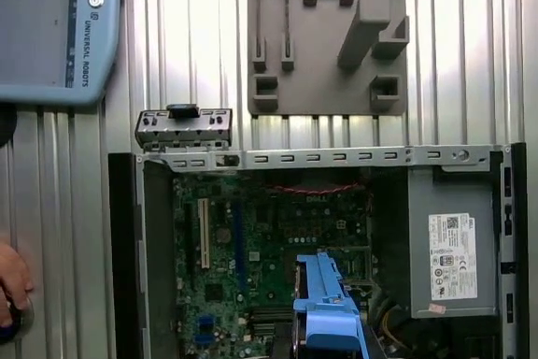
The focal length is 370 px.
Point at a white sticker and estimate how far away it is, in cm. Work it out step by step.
Pixel: (448, 250)
Endpoints: (451, 213), (454, 299)
Span in the image = √((454 - 451)² + (299 - 213)²) = 86 px
Actual span ≈ 7.8 cm
Distance from the camera = focal length × actual span / span in the image = 370 × 7.8 / 86 = 33.6 cm
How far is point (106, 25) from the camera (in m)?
0.442
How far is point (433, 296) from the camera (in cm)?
33.3
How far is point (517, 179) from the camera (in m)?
0.322
